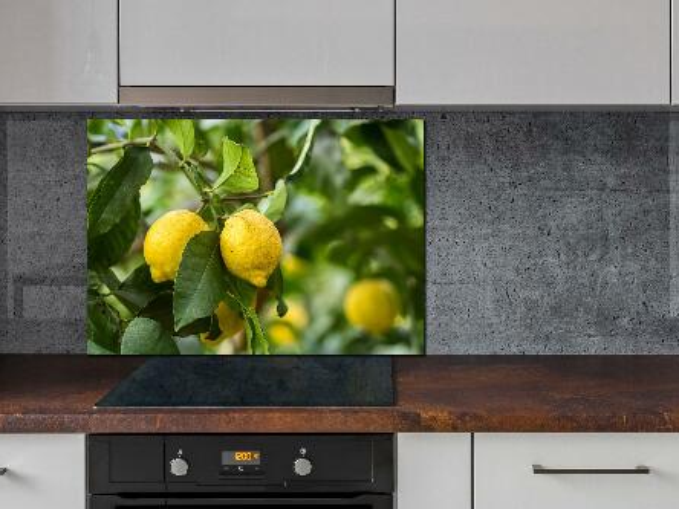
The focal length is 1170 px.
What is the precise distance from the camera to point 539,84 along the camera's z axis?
7.10ft

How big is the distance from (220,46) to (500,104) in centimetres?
53

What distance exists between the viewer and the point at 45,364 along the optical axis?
2.49 metres

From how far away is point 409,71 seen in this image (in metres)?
2.18

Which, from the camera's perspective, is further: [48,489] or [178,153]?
[178,153]

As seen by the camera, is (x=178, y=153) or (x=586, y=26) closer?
(x=586, y=26)

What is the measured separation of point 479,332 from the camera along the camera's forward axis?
257cm

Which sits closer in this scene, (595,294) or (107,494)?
(107,494)

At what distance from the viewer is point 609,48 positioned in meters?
2.16

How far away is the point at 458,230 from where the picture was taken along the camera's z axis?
2.56 m

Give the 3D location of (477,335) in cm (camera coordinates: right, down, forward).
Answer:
(31, 18, 257)

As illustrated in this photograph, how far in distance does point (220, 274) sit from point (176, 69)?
52 cm

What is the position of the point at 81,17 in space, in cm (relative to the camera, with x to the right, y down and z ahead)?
(-48, -44, 221)

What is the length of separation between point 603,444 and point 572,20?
79cm

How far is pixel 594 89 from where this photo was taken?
7.10 feet

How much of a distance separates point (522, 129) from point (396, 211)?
33cm

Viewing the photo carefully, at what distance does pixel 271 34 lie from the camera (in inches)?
86.1

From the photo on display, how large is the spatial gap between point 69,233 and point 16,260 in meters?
0.13

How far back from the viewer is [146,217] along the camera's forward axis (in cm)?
259

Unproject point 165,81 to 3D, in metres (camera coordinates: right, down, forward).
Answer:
(-0.32, -0.32, 2.21)

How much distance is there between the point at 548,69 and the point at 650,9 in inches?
8.8
